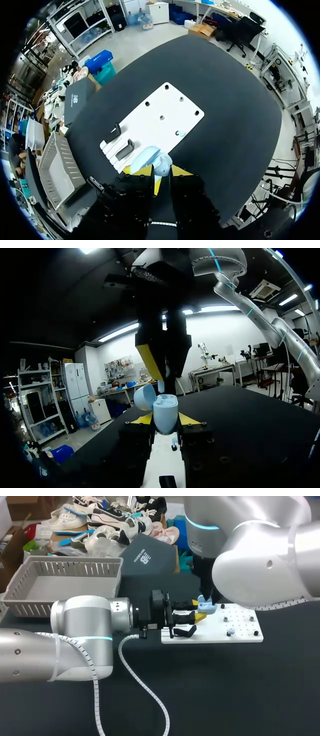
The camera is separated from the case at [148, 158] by 109 mm.
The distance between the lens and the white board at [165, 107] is 300 mm.
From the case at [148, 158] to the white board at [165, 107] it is 211 mm.
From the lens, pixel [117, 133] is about 274 mm away.
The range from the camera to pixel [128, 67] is 362 mm.
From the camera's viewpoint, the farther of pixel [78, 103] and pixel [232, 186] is pixel [78, 103].
